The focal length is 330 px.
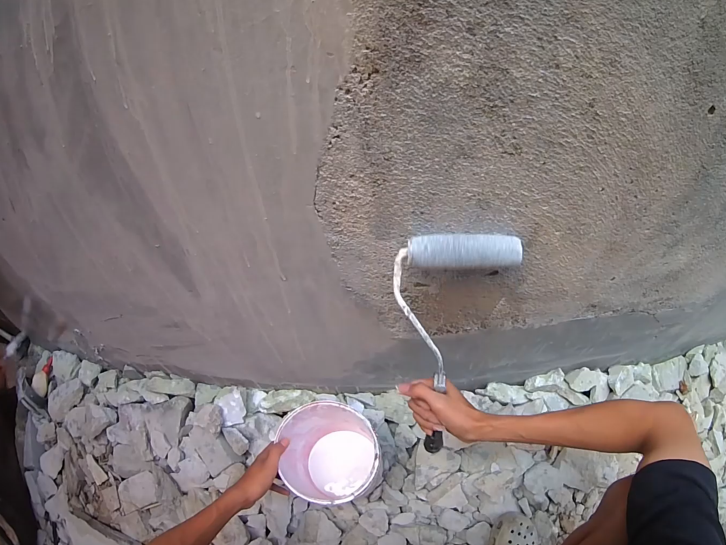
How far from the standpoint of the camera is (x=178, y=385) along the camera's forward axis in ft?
2.117

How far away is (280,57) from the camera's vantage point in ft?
0.633

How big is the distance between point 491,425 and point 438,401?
74 millimetres

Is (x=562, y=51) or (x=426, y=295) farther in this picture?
(x=426, y=295)

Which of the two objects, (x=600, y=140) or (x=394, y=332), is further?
(x=394, y=332)

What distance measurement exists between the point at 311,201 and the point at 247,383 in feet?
1.714

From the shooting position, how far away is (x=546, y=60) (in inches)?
7.01

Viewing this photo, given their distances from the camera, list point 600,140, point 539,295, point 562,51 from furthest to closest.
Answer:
point 539,295 > point 600,140 > point 562,51

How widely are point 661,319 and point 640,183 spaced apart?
45.1 cm

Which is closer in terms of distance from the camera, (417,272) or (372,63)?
(372,63)

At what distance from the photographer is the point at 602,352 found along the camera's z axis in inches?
23.49

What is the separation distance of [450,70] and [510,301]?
1.057ft

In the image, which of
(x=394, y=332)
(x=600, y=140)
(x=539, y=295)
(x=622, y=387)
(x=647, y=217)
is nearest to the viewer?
(x=600, y=140)

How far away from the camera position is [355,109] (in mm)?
227

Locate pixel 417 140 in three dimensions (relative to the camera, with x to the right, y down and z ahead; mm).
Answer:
(41, -104, 245)

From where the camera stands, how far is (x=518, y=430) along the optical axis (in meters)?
0.338

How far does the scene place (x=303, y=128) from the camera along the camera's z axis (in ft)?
0.786

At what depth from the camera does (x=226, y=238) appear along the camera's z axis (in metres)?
0.334

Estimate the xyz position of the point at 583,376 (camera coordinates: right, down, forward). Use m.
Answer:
(0.495, 0.242, 0.612)

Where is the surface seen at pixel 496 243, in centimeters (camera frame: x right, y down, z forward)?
(12.9, -2.9, 30.5)

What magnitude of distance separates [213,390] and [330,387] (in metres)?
0.282

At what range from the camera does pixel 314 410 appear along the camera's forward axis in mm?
515

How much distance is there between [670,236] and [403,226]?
371mm
